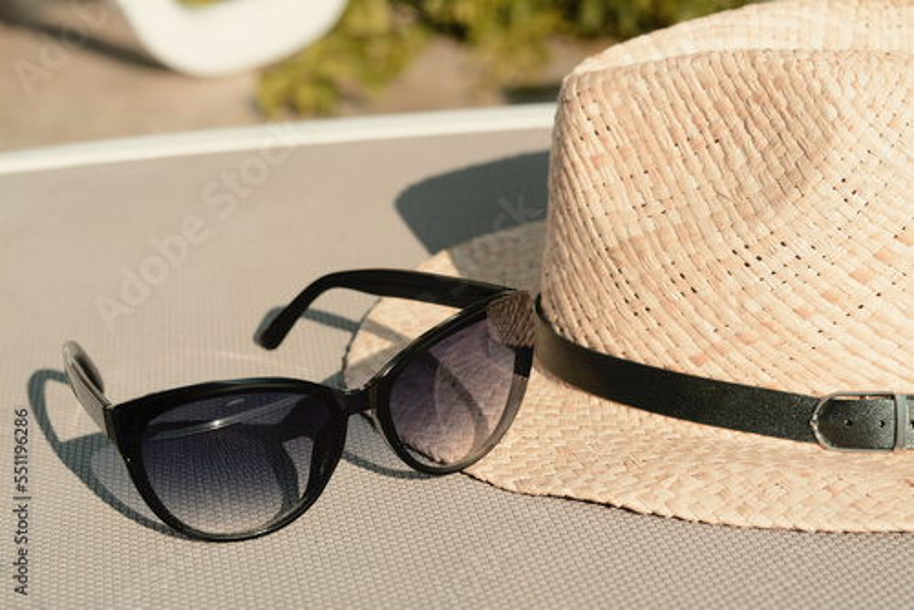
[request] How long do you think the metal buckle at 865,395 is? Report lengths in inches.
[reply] 1.1in.
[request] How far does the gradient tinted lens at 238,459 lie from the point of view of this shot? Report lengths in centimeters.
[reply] 51.4cm.
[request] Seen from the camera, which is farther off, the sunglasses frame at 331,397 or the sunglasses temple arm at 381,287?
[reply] The sunglasses temple arm.
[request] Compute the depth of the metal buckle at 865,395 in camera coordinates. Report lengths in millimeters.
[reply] 521mm.
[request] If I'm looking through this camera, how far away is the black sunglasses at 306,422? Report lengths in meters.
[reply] 0.519m.
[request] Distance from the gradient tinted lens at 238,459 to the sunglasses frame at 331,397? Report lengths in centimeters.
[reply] 3.3cm.
